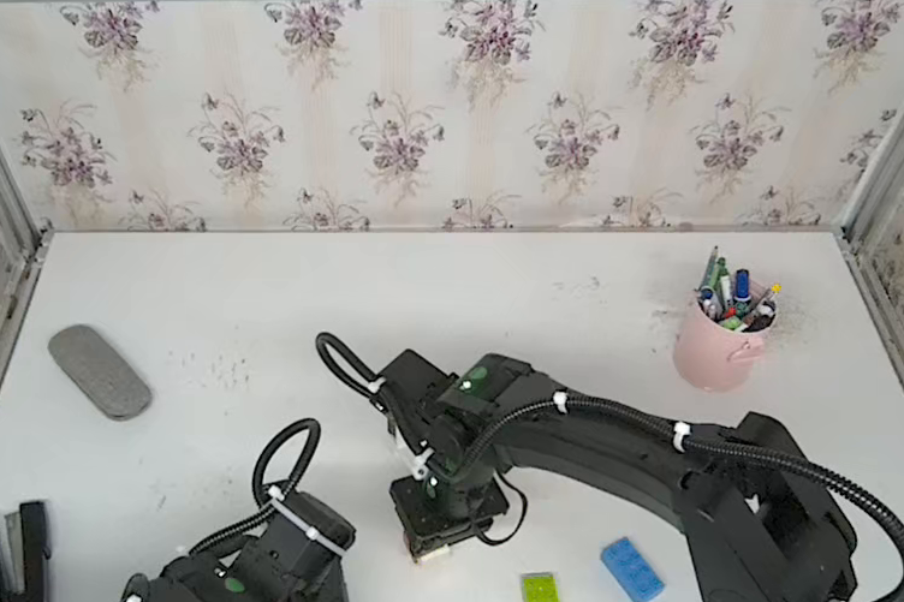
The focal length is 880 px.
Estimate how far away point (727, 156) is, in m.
1.185
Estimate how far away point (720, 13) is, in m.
1.033
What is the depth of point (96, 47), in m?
1.045
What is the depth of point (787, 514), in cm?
56.0
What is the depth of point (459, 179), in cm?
119.9
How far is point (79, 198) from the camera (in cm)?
120.2
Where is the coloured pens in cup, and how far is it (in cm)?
(726, 296), 102.7 cm
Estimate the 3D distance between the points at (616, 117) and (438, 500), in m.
0.601
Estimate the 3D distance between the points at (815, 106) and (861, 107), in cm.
6.1
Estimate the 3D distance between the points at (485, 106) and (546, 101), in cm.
7.8
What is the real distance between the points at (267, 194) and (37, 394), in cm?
39.2
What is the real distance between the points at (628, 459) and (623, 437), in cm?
2.4
